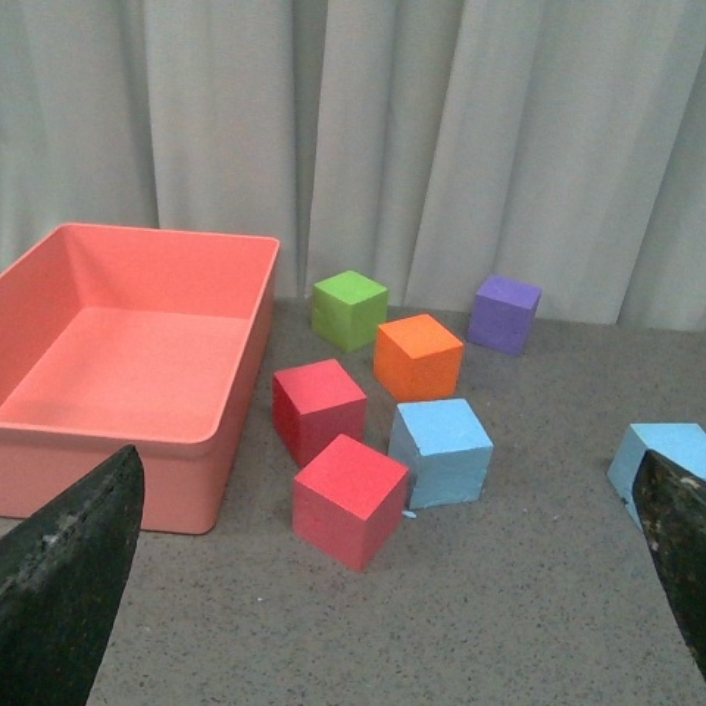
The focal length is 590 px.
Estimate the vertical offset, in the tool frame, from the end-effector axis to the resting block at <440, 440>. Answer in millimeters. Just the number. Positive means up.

-203

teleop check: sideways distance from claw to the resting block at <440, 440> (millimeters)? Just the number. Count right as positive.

75

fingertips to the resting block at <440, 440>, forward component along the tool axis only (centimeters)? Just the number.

27.5

